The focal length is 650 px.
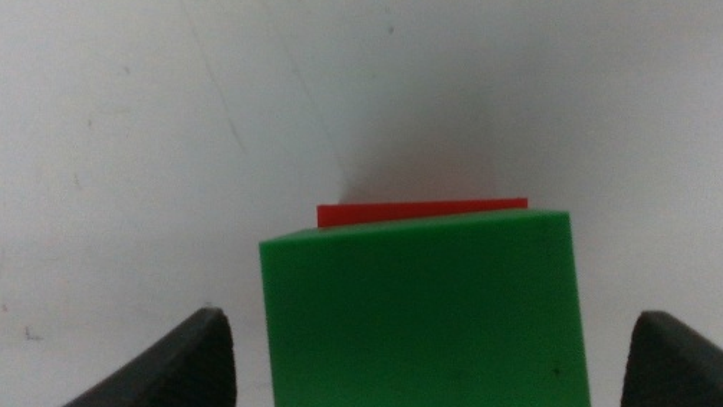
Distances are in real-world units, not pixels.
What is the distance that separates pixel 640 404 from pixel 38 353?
177 mm

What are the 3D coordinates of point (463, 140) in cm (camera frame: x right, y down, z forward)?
(3.1, -2.0, 19.9)

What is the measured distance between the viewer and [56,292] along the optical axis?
20.7cm

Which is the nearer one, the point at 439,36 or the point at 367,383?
the point at 367,383

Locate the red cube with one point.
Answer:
(421, 207)

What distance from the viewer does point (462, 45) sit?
197 mm

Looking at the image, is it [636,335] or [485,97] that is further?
[485,97]

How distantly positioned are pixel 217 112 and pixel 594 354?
13.8 cm

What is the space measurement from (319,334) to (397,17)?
0.12m

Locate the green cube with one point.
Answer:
(426, 330)

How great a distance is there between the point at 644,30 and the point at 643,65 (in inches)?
0.41

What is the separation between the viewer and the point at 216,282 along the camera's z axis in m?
0.20

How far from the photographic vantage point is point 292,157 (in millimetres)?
201

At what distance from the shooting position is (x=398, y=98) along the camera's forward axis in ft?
0.65

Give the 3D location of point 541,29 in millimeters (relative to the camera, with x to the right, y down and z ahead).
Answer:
(55, -53, 196)

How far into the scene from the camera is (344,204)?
0.20 metres

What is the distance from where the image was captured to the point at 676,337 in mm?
102

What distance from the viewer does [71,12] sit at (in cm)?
20.2
